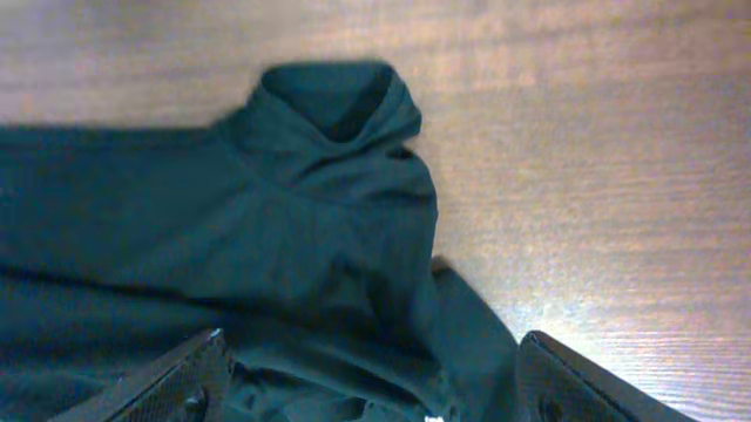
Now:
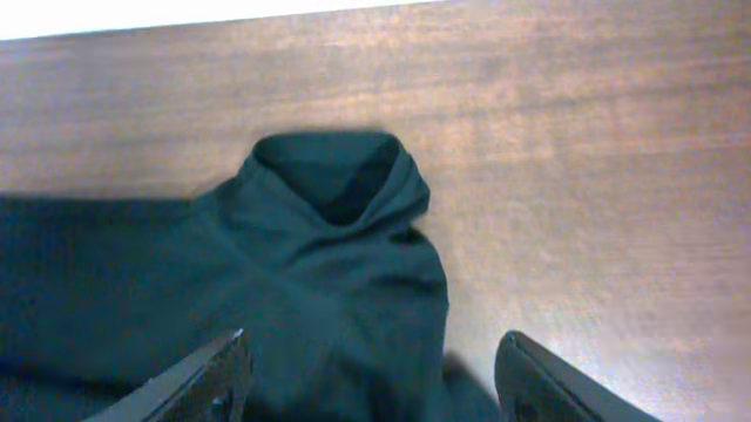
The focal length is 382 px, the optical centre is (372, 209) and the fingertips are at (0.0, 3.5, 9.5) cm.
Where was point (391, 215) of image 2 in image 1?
[386, 135]
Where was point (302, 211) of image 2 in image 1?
[307, 133]
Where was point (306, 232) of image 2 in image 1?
[311, 152]
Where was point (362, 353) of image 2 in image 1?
[362, 257]
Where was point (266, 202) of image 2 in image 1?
[275, 126]
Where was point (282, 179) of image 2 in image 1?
[289, 106]
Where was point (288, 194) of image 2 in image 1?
[294, 118]
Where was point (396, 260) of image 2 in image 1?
[391, 174]
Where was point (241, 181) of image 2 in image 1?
[250, 108]
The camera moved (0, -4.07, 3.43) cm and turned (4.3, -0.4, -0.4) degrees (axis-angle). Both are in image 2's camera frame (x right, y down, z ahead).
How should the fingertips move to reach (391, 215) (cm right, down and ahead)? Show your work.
Same point in image 1: (386, 135)
Lens distortion: small
Corrected for the turn = (386, 135) rotated by (-4.3, 0.4, 0.4) degrees = (389, 164)
Shift in y = 164 - 215 = -51 px
Pixels from centre = 164 - 209 = -45 px
Depth = (focal length × move down - pixels from centre × move ahead) / shift = (382 × (-4.07) - (-45) × 3.43) / (-51) = (-1554.74 - (-154.35)) / (-51) = -1400.39 / (-51) = 27.5 cm
Right of the camera = (x - centre x) × depth / focal length = (391 - 372) × 27.5 / 382 = 1.4 cm
Down from the camera = (y - centre y) × depth / focal length = (215 - 209) × 27.5 / 382 = 0.4 cm
From the fingertips = (right, down, depth) - fingertips = (1.4, 0.4, 27.5) - (0.0, 3.5, 9.5) = (1.4, -3.1, 18.0) cm
Would the fingertips close on that exact spot? no
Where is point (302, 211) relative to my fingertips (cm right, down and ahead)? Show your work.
Same point in image 1: (307, 133)
Lens distortion: small
Corrected for the turn = (307, 133) rotated by (-4.3, 0.4, 0.4) degrees = (311, 162)
Shift in y = 162 - 211 = -49 px
Pixels from centre = 162 - 209 = -47 px
Depth = (focal length × move down - pixels from centre × move ahead) / shift = (382 × (-4.07) - (-47) × 3.43) / (-49) = (-1554.74 - (-161.21)) / (-49) = -1393.53 / (-49) = 28.4 cm
Right of the camera = (x - centre x) × depth / focal length = (302 - 372) × 28.4 / 382 = -5.2 cm
Down from the camera = (y - centre y) × depth / focal length = (211 - 209) × 28.4 / 382 = 0.1 cm
From the fingertips = (right, down, depth) - fingertips = (-5.2, 0.1, 28.4) - (0.0, 3.5, 9.5) = (-5.2, -3.4, 18.9) cm
Would the fingertips close on that exact spot? no
